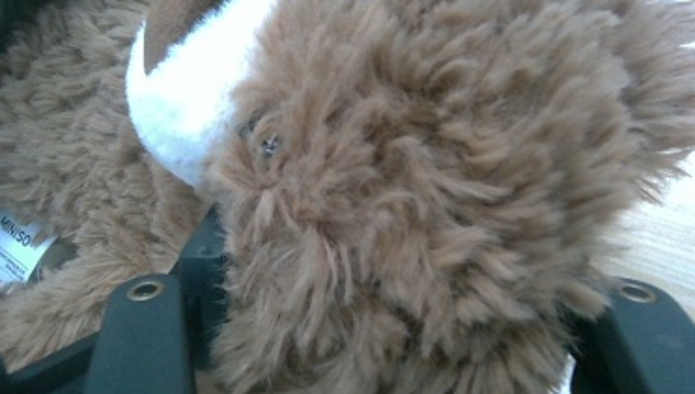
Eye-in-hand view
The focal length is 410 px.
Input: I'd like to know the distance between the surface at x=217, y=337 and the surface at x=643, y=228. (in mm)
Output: Approximately 148mm.
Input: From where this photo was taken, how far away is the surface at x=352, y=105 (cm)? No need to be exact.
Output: The surface at x=352, y=105 sits about 7cm away.
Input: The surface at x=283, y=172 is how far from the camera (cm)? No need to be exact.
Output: That's 7cm.
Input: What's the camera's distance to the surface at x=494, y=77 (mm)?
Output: It's roughly 66mm from the lens.
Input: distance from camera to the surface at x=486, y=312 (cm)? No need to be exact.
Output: 6cm.
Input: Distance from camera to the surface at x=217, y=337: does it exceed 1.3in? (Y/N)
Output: Y
